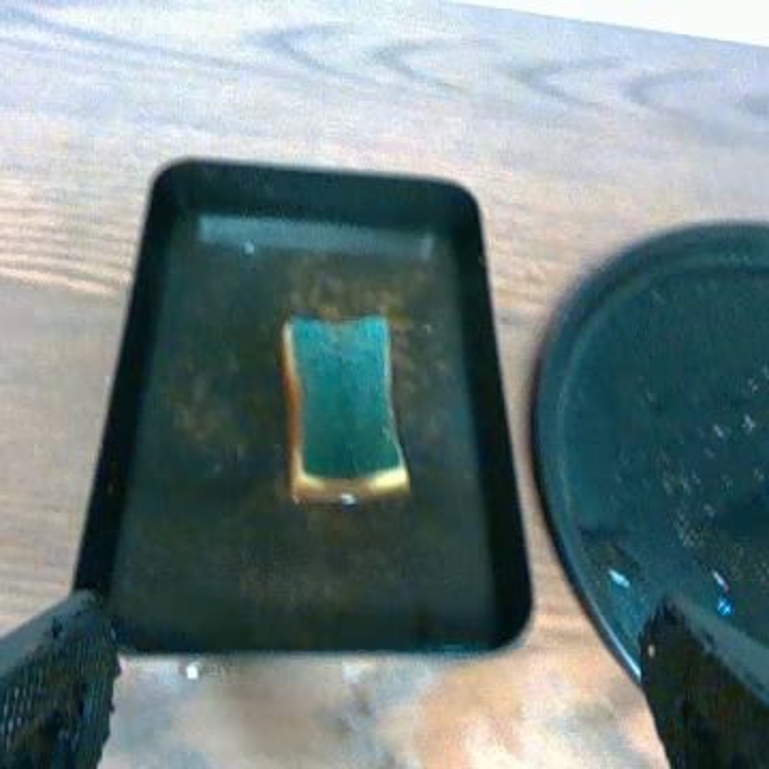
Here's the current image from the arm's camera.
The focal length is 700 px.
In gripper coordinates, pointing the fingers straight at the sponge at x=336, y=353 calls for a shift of 0.021 m left and 0.064 m down.
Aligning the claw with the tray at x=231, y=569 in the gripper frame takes 0.066 m left and 0.139 m down.
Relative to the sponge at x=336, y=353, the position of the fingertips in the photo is lower.
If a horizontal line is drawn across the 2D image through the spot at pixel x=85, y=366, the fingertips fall below it.
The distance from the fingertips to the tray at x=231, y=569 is 0.232 m.
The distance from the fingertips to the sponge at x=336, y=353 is 0.252 m.
